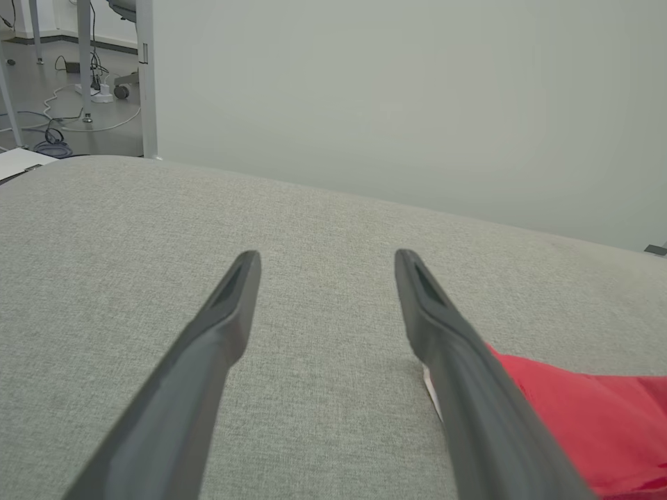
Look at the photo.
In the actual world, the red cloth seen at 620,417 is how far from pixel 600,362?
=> ~6.2 centimetres
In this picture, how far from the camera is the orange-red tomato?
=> not in frame
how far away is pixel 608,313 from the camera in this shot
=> ~36.1 centimetres
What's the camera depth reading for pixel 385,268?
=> ~32.9 centimetres
